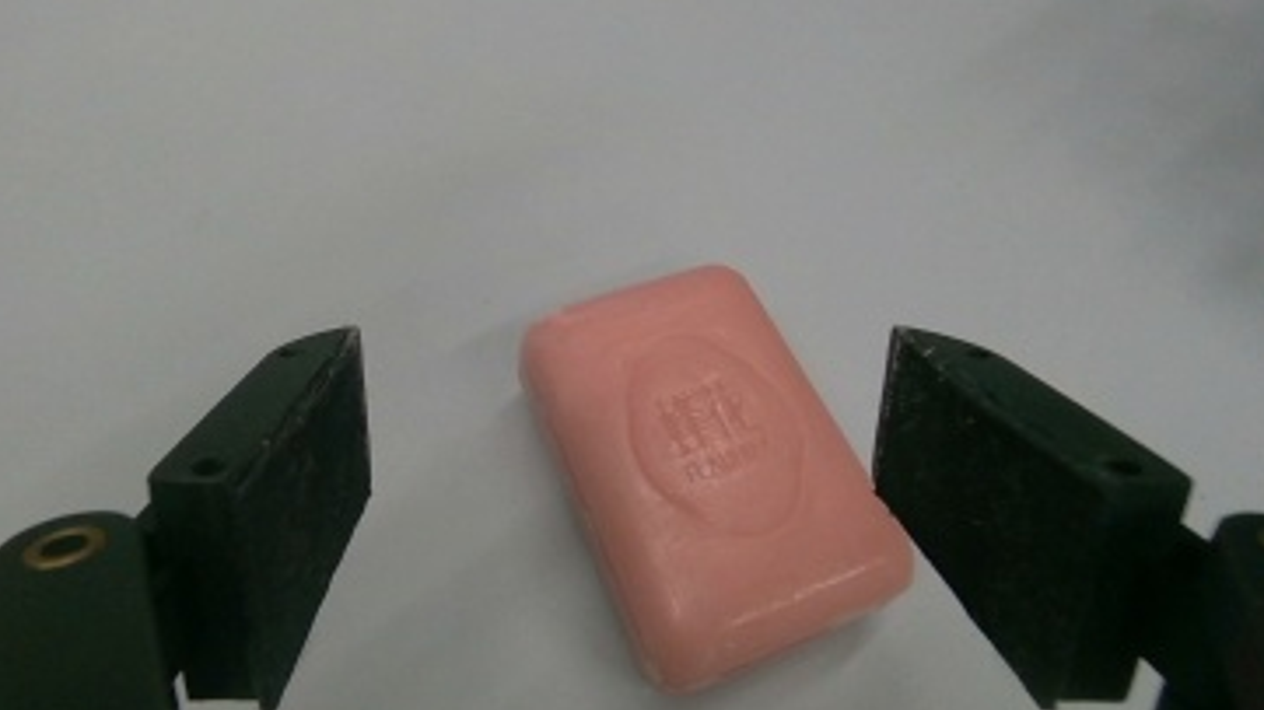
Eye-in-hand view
**In this picture, how far from the camera is the pink soap bar at (747, 533)? [cm] Format: JSON**
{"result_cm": 13.5}

**Teleop here, how wide is the pink soap bar at (747, 533) so I can set the jaws? [cm] Format: JSON**
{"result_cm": 5.2}

**Determine the length of the pink soap bar at (747, 533). [cm] Format: JSON**
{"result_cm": 7.4}

